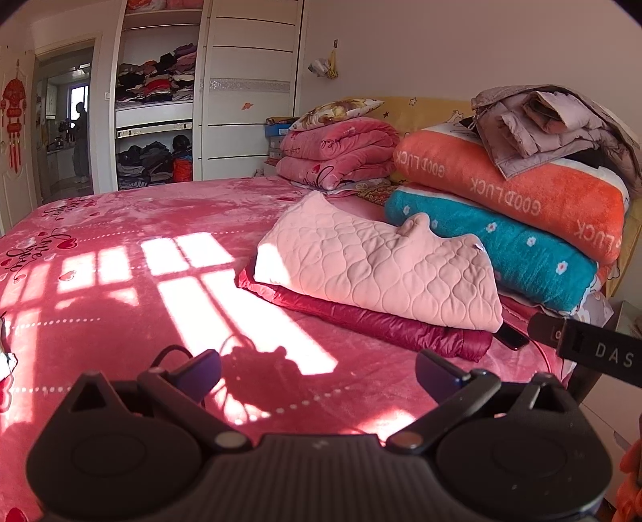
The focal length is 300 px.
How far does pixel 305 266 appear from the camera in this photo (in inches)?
18.50

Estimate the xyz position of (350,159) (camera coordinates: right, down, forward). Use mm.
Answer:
(130, -511, 1172)

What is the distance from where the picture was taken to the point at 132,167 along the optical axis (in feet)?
6.31

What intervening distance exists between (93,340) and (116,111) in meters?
2.21

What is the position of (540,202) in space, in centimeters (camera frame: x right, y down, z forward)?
(40.1, -14.3, 42.0)

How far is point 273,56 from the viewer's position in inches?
76.24

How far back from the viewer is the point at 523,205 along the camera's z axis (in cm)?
46.0

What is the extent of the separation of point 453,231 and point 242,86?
7.205ft

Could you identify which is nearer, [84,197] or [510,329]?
[510,329]

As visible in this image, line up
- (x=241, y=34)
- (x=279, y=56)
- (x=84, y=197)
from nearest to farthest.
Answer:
(x=84, y=197)
(x=241, y=34)
(x=279, y=56)

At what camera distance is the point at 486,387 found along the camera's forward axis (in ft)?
0.26

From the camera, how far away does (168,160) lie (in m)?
2.10

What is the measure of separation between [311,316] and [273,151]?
2.10 meters

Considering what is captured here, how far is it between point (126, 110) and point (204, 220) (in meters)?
1.80

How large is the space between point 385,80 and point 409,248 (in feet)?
4.55

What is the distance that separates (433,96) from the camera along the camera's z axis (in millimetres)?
1129

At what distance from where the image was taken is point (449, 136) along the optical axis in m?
0.63

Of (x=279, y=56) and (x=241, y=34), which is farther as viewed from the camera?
(x=279, y=56)

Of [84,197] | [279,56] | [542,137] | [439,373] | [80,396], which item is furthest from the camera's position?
[279,56]

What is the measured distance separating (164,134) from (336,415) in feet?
8.45

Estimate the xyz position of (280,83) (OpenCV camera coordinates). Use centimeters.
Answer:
(-33.0, -165.8, 209.6)

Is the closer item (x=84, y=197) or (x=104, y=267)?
(x=104, y=267)

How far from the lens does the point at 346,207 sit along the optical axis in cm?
104.5
